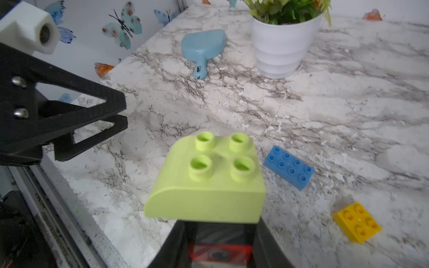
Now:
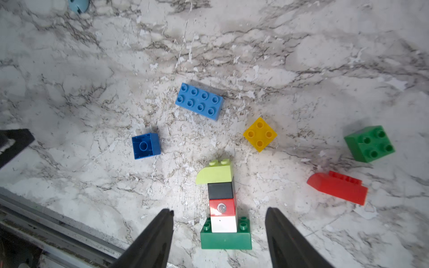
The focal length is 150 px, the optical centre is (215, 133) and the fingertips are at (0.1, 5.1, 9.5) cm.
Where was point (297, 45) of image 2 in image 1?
[387, 148]
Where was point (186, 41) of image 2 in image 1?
[278, 116]
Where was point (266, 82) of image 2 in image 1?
[357, 171]
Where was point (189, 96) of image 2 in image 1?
[280, 158]
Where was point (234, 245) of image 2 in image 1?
out of view
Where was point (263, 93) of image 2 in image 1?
[353, 180]
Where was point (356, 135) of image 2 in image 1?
out of view
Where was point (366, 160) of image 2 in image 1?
out of view
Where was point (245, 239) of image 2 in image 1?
out of view
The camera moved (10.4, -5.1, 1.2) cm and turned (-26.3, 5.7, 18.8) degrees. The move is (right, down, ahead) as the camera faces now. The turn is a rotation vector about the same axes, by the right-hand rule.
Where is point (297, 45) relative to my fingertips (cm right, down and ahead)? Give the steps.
Match in image 1: (387, 148)
Lens distortion: small
Corrected for the turn = (387, 148) rotated by (26.3, -5.7, -18.8) degrees = (362, 21)
Disparity in x = 362 - 297 = 65 px
Pixels from centre = 362 - 215 = 147 px
Depth = (focal length × move right - pixels from centre × move ahead) / disparity = (150 × 10.4 - 147 × 1.2) / 65 = (1560 - 176.4) / 65 = 1383.6 / 65 = 21.3 cm
Right of the camera ≈ 11.6 cm
Down from the camera ≈ -11.7 cm
From the fingertips = (right, down, depth) - fingertips = (11.6, -11.7, 21.3) - (0.1, 5.1, 9.5) = (11.5, -16.8, 11.8) cm
Is that point where the fingertips would close? no
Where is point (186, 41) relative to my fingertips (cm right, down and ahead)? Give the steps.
Match in image 1: (278, 116)
Lens distortion: small
Corrected for the turn = (278, 116) rotated by (26.3, -5.7, -18.8) degrees = (250, 18)
Disparity in x = 250 - 186 = 64 px
Pixels from centre = 250 - 215 = 35 px
Depth = (focal length × move right - pixels from centre × move ahead) / disparity = (150 × 10.4 - 35 × 1.2) / 64 = (1560 - 42) / 64 = 1518 / 64 = 23.7 cm
Right of the camera ≈ -4.5 cm
Down from the camera ≈ -13.5 cm
From the fingertips = (right, down, depth) - fingertips = (-4.5, -13.5, 23.7) - (0.1, 5.1, 9.5) = (-4.6, -18.6, 14.2) cm
Is that point where the fingertips would close? no
